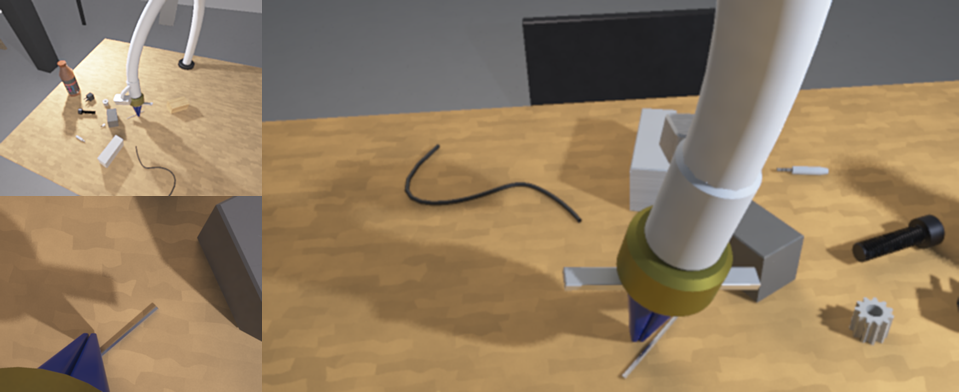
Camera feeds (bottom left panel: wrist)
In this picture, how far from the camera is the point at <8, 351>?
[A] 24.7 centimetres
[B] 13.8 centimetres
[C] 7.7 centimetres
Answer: [B]
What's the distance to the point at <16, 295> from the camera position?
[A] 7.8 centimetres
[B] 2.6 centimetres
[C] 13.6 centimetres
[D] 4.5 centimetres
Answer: [C]
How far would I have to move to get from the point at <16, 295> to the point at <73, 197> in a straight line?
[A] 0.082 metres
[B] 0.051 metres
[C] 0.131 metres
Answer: [A]
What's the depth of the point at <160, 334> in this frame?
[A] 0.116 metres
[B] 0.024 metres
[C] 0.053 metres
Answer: [A]
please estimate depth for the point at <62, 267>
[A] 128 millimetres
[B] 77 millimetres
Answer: [A]
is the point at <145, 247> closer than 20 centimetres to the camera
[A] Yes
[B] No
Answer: [A]
